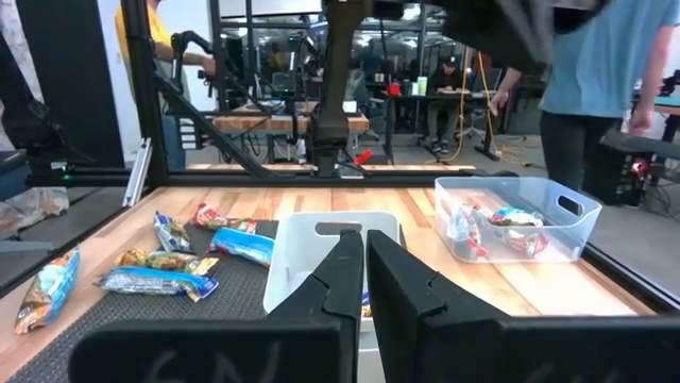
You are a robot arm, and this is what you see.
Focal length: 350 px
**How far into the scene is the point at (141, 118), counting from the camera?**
695 millimeters

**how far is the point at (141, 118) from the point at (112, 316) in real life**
465 millimeters

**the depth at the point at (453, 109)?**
4019 millimeters

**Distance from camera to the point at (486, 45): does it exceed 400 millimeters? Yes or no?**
no

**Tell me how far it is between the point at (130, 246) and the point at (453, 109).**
4013 millimeters

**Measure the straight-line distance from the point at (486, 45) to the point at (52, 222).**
3183 millimeters

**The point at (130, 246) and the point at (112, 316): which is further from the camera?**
the point at (130, 246)

